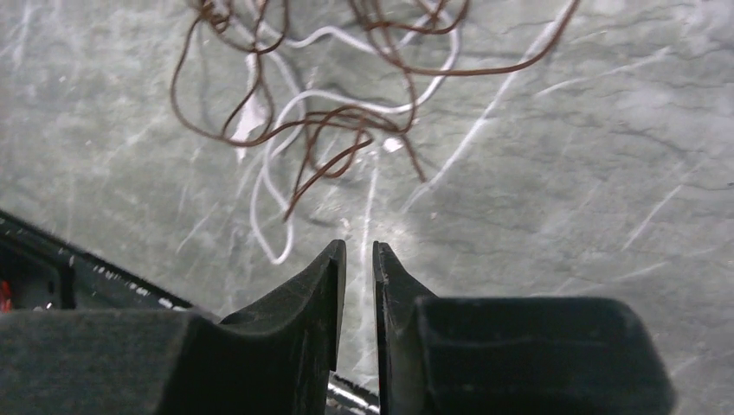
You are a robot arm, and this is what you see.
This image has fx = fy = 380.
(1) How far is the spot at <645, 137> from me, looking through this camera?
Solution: 0.141 m
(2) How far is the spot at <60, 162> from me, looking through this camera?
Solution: 0.265 m
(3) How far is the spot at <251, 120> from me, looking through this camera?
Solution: 0.201 m
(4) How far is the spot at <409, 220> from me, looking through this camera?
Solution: 0.181 m
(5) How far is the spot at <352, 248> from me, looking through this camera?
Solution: 0.194 m
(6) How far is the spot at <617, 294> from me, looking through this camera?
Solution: 0.154 m
